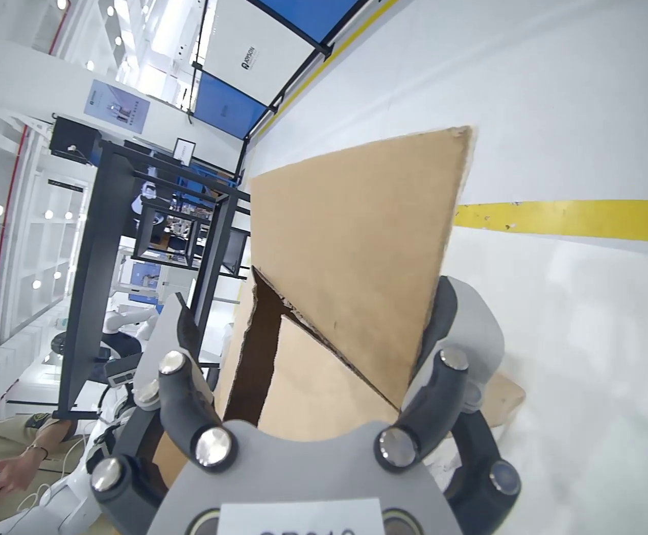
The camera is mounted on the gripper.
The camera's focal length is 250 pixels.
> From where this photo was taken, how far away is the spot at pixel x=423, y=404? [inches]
It's roughly 2.5 in from the lens.
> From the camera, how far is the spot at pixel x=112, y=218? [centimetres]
Approximately 68.2 cm.
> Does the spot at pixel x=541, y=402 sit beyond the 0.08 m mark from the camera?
Yes.
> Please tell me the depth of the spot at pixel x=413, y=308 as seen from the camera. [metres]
It's roughly 0.085 m from the lens.
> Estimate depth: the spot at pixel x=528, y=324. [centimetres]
20.6 cm from the camera.
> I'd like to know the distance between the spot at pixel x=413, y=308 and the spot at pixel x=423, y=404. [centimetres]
Roughly 3.1 cm in a straight line.
